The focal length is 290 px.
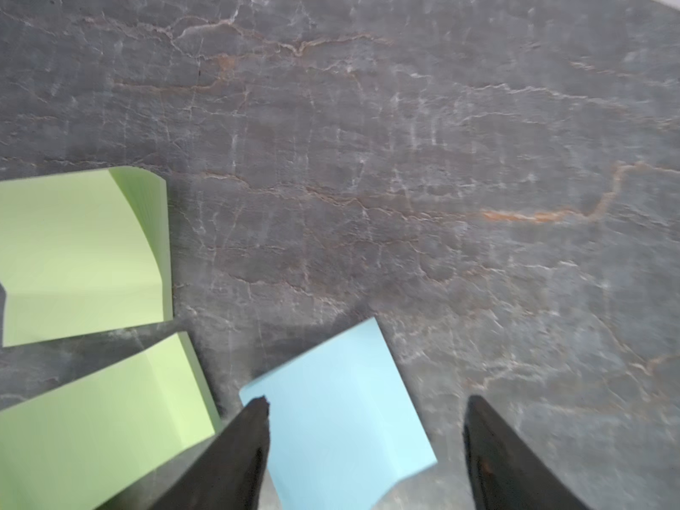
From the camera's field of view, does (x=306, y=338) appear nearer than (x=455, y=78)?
Yes

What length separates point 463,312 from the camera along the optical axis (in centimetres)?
16.7

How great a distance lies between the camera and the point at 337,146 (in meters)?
0.180

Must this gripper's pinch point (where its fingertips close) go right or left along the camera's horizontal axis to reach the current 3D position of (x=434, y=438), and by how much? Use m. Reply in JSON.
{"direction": "right", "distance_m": 0.046}

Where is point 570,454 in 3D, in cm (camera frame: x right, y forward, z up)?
(13.4, 15.7, -10.8)

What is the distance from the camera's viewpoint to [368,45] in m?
0.189

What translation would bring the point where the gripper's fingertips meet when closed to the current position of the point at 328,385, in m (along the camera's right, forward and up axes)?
(-0.013, 0.061, -0.017)

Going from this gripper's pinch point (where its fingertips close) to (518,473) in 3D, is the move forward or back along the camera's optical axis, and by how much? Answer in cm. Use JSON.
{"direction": "back", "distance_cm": 3.3}

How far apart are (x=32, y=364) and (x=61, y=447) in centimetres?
5.4

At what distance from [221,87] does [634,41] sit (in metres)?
0.294

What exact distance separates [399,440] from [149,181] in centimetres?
18.7

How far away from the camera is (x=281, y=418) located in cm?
15.3

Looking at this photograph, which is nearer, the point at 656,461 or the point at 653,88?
the point at 656,461

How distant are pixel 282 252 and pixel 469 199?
12.0 centimetres

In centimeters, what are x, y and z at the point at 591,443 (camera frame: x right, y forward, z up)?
(14.8, 15.8, -10.3)

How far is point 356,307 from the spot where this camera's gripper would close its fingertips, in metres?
0.075

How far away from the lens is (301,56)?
18.8cm

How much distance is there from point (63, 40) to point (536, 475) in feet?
0.982

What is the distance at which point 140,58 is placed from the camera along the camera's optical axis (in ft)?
0.610

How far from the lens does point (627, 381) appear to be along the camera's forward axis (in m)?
0.162

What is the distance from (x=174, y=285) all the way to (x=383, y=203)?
12.9 cm

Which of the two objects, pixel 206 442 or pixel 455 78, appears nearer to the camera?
pixel 206 442

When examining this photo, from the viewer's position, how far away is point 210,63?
0.611ft

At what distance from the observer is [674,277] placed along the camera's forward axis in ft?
0.560

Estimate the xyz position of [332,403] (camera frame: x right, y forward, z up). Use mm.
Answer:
(-3, 155, -75)
